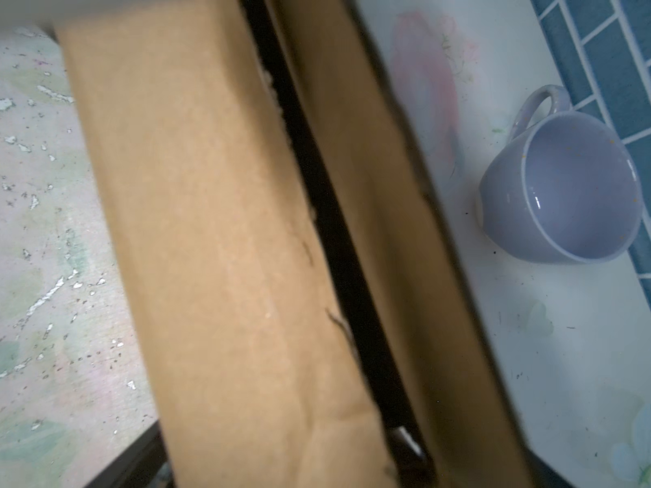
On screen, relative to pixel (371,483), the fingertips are higher.
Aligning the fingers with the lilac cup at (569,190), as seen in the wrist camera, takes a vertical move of 2.0 cm up.
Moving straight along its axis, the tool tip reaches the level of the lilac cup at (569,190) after 20.4 cm.
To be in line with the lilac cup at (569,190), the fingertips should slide 24.4 cm to the right.
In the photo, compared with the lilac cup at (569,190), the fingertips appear lower.
